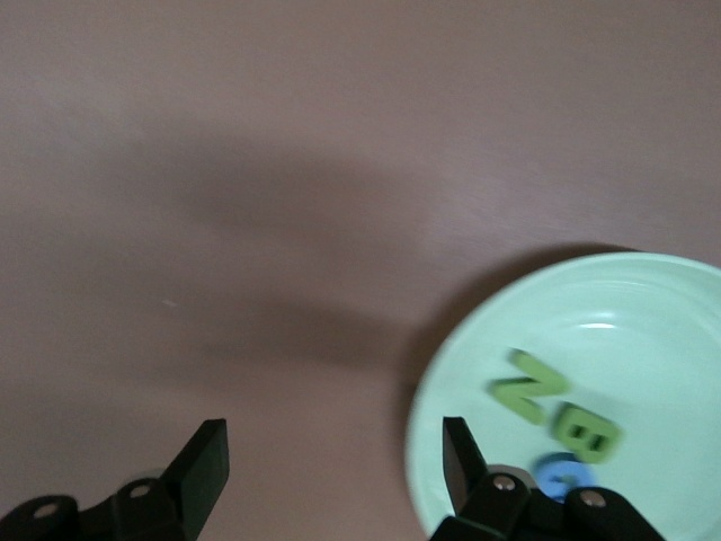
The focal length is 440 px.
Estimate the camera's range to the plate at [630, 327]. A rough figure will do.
around 22 cm
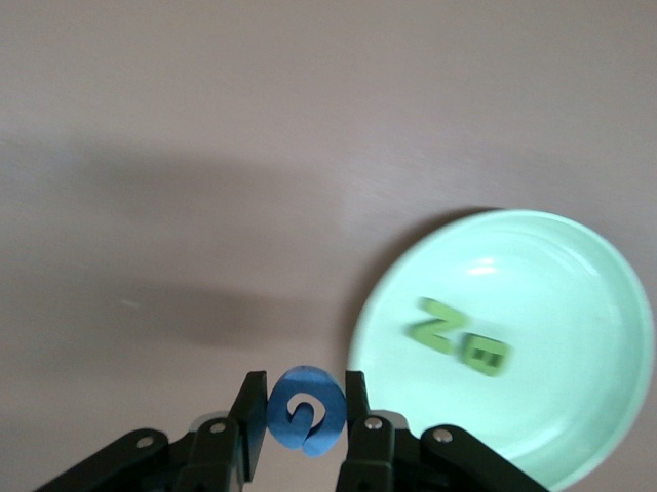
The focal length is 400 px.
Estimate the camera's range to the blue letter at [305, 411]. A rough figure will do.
around 15 cm
